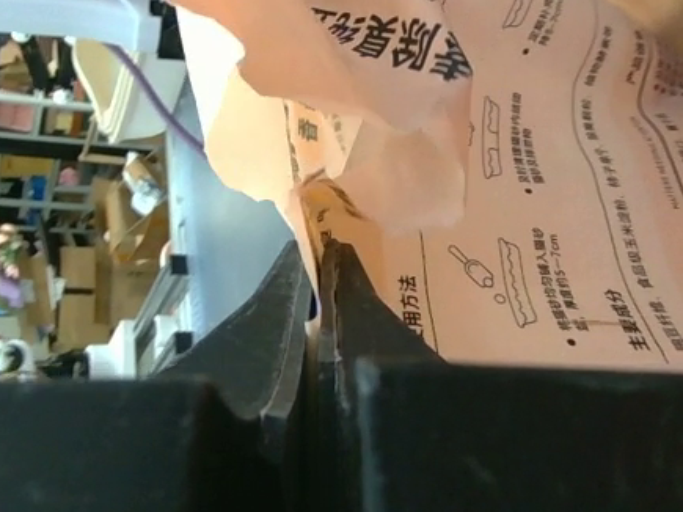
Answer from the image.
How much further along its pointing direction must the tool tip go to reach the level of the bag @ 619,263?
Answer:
0.010 m.
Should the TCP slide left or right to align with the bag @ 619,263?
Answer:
From what I can see, right.
